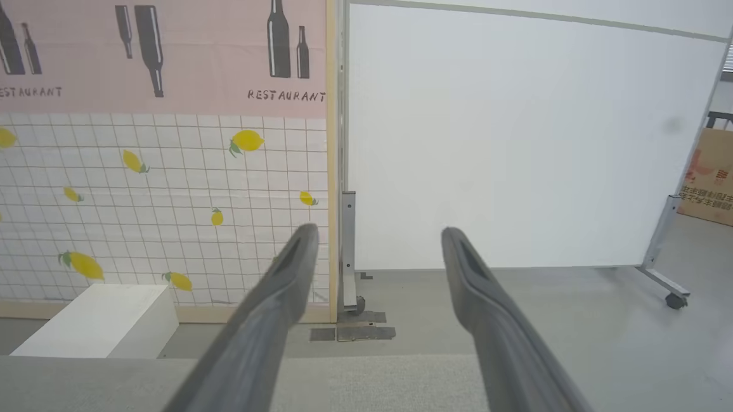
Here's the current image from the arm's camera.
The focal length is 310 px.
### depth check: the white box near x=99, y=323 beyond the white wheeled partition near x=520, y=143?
No

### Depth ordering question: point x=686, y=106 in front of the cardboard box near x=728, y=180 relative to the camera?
Yes

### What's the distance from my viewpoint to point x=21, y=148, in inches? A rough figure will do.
28 inches

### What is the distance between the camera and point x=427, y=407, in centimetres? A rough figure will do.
35 centimetres

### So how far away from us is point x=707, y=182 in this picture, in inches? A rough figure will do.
64 inches

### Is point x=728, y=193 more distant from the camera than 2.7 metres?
No

